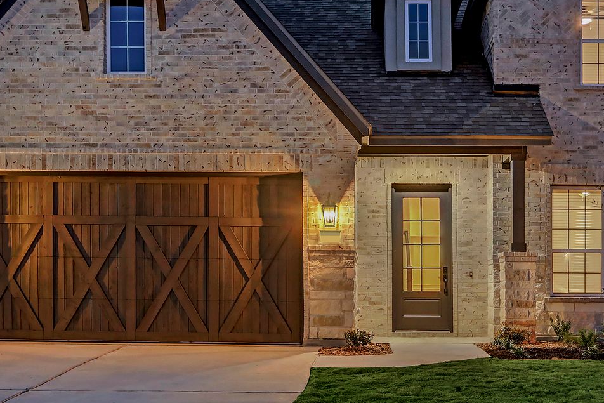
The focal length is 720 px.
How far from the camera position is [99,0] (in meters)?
12.4

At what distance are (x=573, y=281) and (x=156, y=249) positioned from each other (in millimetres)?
7567

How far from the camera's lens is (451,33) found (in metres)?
13.9

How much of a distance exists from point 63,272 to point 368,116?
19.8 feet

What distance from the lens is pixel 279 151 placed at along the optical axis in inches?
485

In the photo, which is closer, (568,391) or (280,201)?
(568,391)

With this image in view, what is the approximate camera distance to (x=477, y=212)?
1319cm

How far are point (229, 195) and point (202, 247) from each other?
3.36 feet

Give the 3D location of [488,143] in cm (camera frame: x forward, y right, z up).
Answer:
(1226, 320, 100)

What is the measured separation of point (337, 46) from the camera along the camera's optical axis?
14.7m

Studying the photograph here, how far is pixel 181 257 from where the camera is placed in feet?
41.6

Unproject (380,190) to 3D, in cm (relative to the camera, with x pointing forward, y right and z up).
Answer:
(1323, 144, 21)

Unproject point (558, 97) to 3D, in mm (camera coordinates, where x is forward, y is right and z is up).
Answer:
(13206, 4754, 1934)

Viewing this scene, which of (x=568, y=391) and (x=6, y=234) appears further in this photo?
(x=6, y=234)

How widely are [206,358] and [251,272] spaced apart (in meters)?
1.77

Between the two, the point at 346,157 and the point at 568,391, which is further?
the point at 346,157

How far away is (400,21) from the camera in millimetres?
13864

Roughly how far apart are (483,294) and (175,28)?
287 inches

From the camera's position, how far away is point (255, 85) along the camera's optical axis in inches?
485

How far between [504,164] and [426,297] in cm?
283

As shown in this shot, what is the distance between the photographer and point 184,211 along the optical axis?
41.7ft
